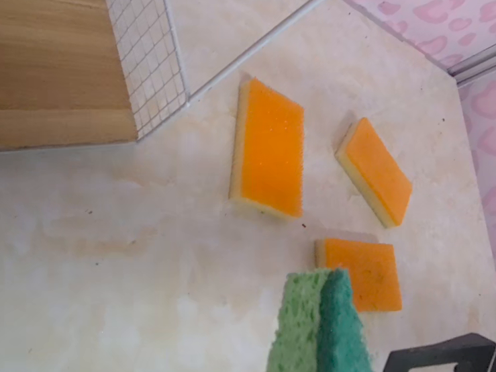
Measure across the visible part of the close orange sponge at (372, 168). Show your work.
Actual size ~ 12.1 cm
Edge pixels: (348, 133), (404, 215)
Size in the image = sqrt((404 - 348)**2 + (215 - 133)**2) = 99 px
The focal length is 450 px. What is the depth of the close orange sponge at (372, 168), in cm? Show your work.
Depth = focal length * actual size / size in the image = 450 * 12.1 / 99 = 55.0 cm
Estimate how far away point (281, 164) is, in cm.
42.4
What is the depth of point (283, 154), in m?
0.43
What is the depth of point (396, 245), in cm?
56.3
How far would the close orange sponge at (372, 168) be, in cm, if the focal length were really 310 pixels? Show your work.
Depth = focal length * actual size / size in the image = 310 * 12.1 / 99 = 37.9 cm
